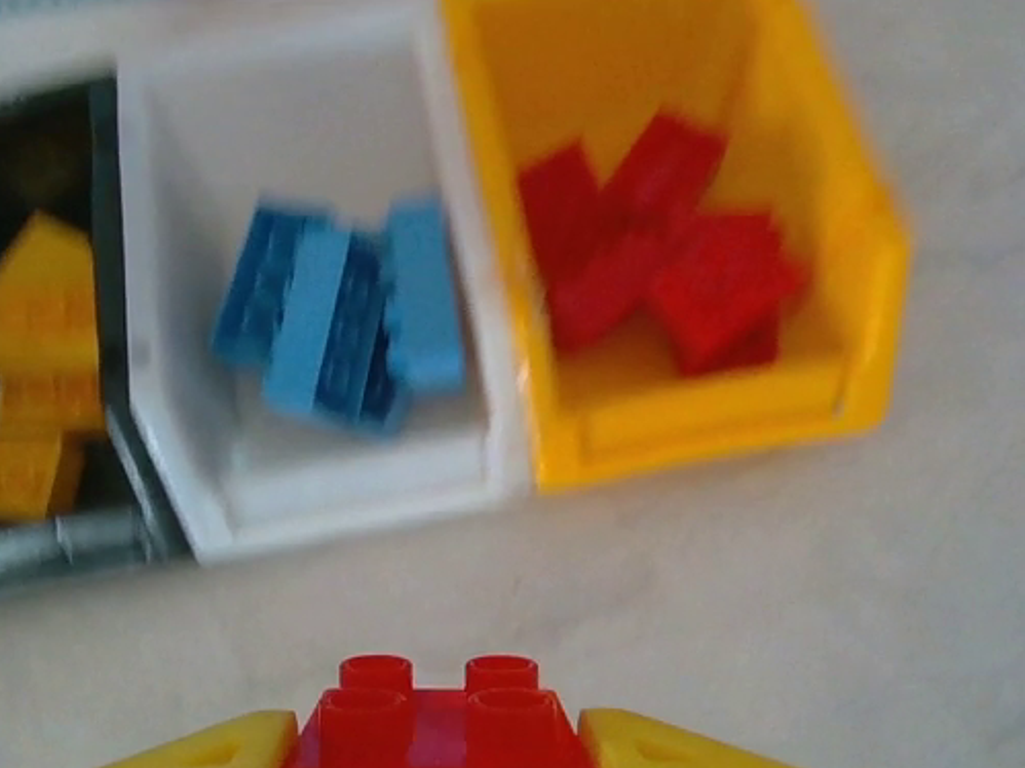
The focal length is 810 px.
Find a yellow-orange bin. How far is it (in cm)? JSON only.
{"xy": [572, 50], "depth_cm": 30.4}
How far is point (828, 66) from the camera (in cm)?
26.3
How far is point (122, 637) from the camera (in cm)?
31.0
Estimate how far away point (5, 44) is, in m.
0.418
